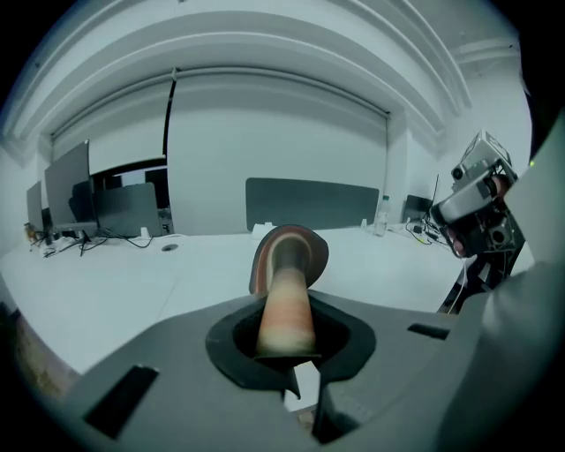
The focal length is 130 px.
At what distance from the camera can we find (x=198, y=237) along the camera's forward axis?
0.541m

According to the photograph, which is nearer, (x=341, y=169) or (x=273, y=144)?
(x=273, y=144)

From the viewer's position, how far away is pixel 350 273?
1.168ft

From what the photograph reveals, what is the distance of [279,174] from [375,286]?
767mm

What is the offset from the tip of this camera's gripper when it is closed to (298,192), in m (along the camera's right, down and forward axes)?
(0.063, -0.202, 0.493)

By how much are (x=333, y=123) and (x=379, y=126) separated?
1.785 feet

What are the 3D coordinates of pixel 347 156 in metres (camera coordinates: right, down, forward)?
(0.490, -0.525, 0.902)

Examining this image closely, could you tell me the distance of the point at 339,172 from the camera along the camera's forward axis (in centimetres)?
92.2

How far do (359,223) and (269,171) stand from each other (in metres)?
0.655

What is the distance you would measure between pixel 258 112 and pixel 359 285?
3.267 ft

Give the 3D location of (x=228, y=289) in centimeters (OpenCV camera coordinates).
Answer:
(-13.0, 15.2, 28.3)

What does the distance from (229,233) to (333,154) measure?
912 millimetres

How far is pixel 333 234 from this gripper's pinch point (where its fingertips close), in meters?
0.599

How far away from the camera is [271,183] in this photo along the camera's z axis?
1.826 ft

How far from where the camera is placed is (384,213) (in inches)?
23.74

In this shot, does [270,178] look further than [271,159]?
No

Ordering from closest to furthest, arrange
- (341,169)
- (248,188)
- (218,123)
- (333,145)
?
(248,188)
(218,123)
(333,145)
(341,169)

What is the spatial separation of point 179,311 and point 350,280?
414 millimetres

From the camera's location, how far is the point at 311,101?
720 millimetres

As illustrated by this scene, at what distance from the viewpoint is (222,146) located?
68.6cm

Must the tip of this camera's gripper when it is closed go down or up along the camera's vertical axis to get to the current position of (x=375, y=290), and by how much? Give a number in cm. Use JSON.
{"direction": "down", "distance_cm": 11.5}

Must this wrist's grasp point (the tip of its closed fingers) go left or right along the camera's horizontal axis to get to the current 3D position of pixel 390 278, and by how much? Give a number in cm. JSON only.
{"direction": "right", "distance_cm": 31.3}

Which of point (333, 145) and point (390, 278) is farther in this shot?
point (333, 145)

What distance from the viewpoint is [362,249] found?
19.85 inches

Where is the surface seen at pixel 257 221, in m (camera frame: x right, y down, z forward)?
(-0.117, -0.017, 0.591)

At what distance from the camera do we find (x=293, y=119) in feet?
2.412

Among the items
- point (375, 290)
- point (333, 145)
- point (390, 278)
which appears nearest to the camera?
point (375, 290)
